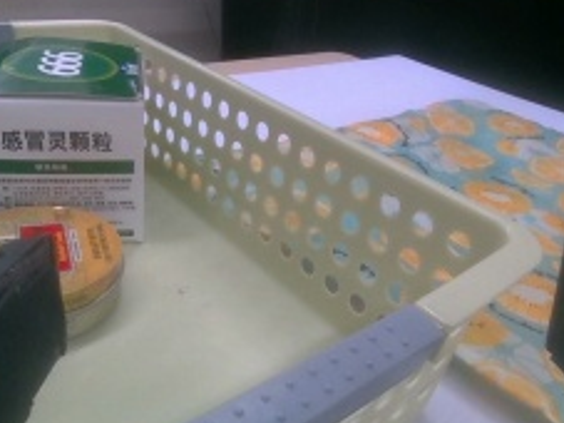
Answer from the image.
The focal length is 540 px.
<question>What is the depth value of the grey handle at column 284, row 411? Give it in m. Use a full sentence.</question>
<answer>From the viewpoint of this photo, the grey handle at column 284, row 411 is 0.095 meters away.</answer>
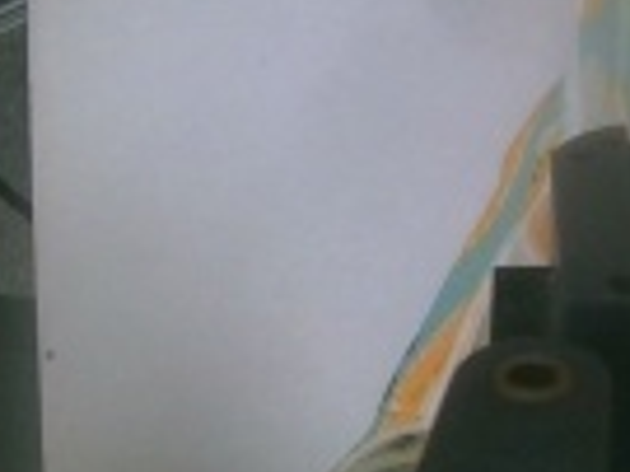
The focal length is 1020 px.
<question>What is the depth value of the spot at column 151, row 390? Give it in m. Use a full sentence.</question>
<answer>From the viewpoint of this photo, the spot at column 151, row 390 is 0.191 meters away.</answer>
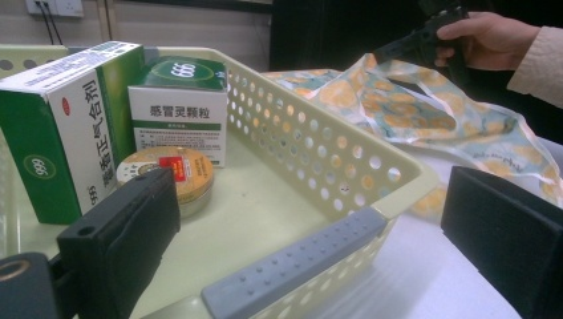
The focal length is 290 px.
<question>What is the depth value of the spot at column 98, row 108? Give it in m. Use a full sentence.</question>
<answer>From the viewpoint of this photo, the spot at column 98, row 108 is 0.194 meters away.</answer>
